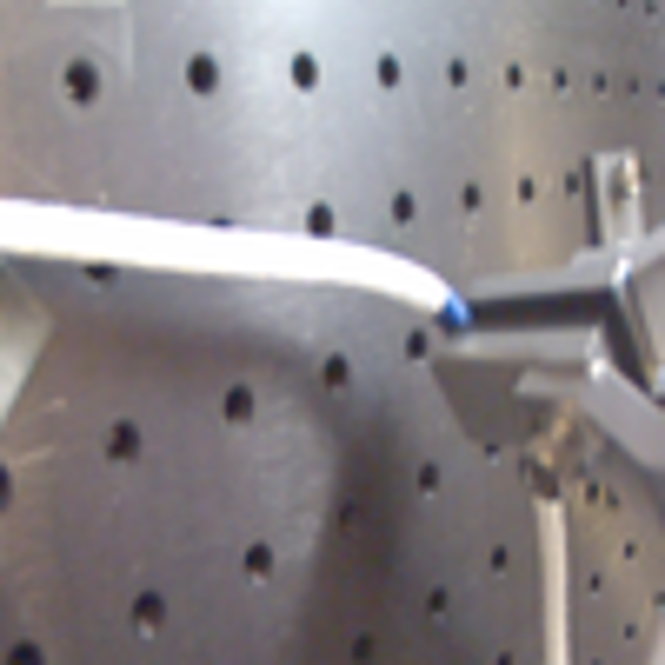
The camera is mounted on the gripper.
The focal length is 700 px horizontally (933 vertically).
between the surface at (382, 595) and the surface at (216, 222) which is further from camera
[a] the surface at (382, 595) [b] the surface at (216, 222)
[a]
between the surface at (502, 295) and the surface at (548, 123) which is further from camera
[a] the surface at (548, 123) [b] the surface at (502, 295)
[a]
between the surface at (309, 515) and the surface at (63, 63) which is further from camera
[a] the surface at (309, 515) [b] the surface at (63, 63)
[a]
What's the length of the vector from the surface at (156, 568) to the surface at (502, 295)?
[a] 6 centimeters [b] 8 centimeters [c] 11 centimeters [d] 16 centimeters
[b]
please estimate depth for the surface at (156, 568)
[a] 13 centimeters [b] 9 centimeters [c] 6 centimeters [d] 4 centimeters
[a]
